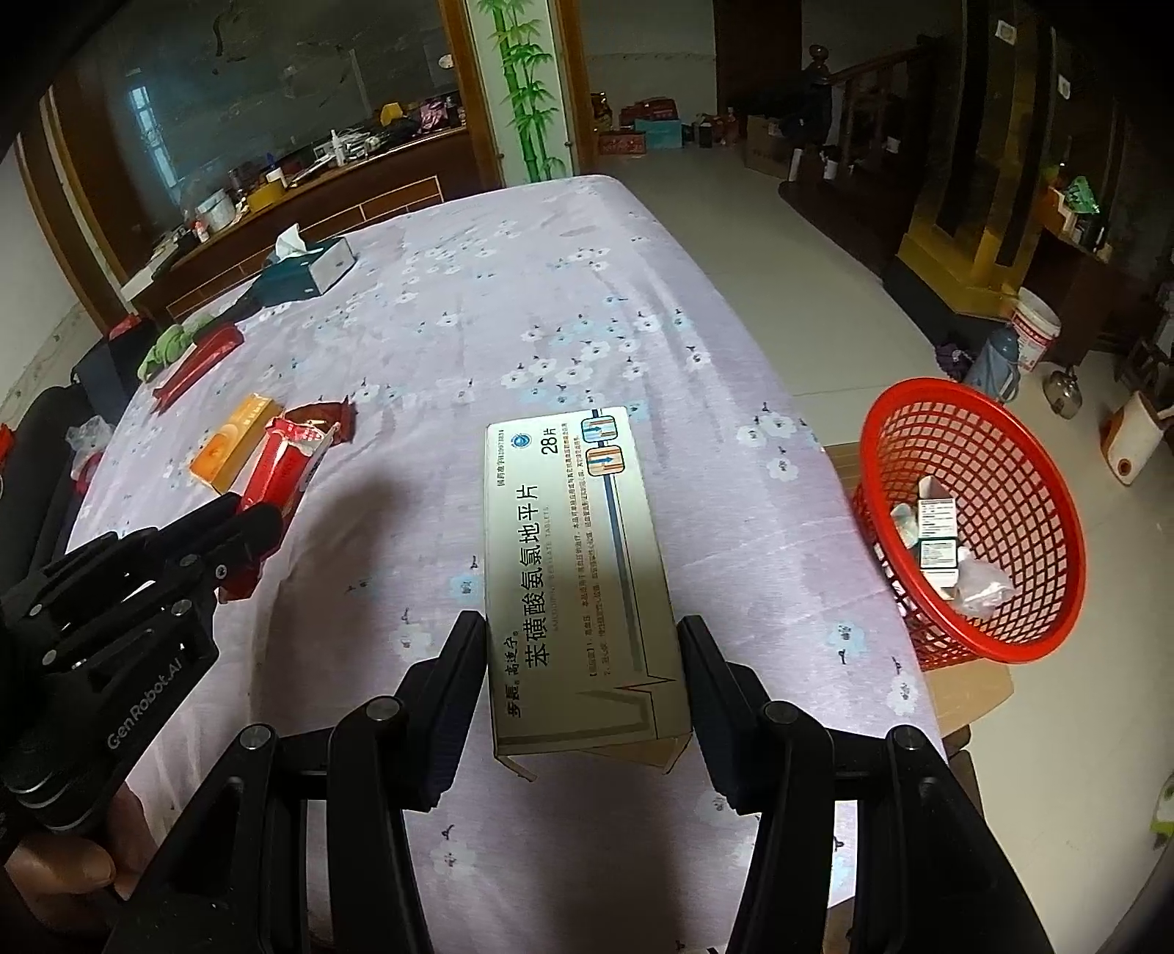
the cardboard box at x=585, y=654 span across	49 mm
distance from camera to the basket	264 mm
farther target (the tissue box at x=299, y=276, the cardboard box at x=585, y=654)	the tissue box
